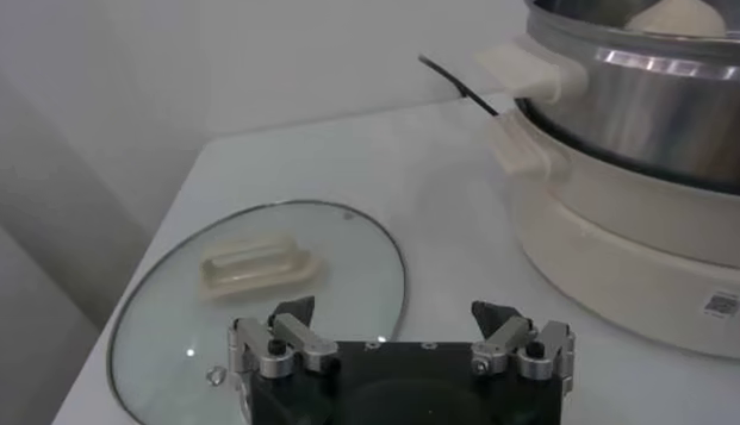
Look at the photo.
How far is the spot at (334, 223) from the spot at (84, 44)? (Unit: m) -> Around 0.472 m, point to point.
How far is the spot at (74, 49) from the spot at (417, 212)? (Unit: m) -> Around 0.560 m, point to point.
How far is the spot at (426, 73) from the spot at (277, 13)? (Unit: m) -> Around 0.249 m, point to point.
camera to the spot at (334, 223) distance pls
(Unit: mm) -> Roughly 465 mm.
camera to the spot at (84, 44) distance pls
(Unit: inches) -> Its depth is about 22.6 in.
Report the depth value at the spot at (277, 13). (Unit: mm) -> It's roughly 574 mm from the lens.
